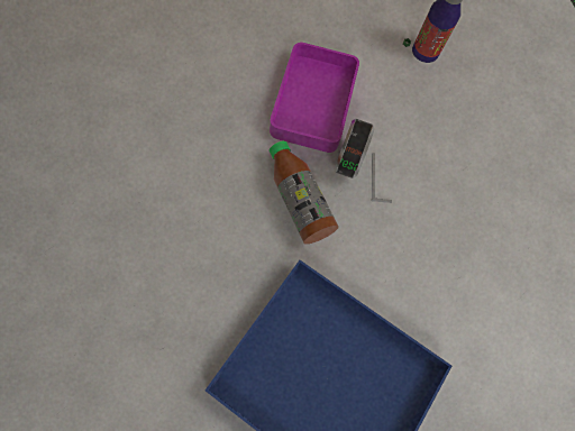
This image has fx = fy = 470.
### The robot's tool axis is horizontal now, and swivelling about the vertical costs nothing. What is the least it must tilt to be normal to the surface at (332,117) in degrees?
approximately 90 deg

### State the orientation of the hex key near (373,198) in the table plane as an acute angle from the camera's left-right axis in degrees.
approximately 86 deg

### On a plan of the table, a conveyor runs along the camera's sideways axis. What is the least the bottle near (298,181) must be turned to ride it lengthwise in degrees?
approximately 66 deg

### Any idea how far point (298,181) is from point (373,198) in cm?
approximately 13.0 cm

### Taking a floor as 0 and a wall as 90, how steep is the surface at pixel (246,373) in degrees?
approximately 0 deg

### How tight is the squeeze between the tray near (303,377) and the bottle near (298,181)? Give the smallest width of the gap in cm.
approximately 2.7 cm

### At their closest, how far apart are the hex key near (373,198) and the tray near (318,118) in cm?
approximately 5.5 cm

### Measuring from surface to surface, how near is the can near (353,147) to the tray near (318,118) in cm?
approximately 0.6 cm

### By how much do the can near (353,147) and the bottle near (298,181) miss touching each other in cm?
approximately 3.5 cm

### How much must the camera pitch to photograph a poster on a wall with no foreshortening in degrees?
approximately 68 deg

